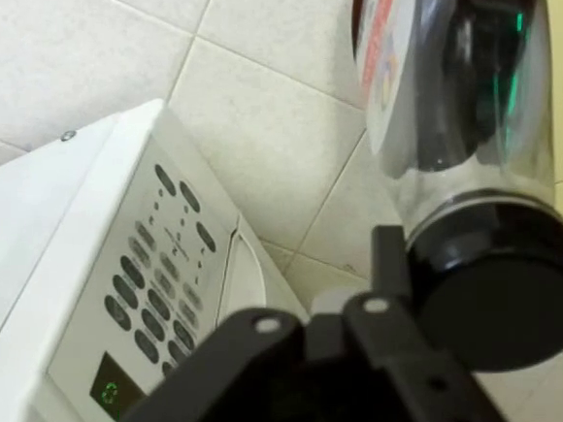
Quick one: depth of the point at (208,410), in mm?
99 millimeters.

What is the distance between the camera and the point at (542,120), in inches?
7.1 inches.

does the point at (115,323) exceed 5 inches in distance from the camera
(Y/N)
Y.

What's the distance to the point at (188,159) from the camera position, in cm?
37.9 centimeters.

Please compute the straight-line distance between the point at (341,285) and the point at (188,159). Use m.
0.150 meters.

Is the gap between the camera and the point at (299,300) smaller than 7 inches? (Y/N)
N.

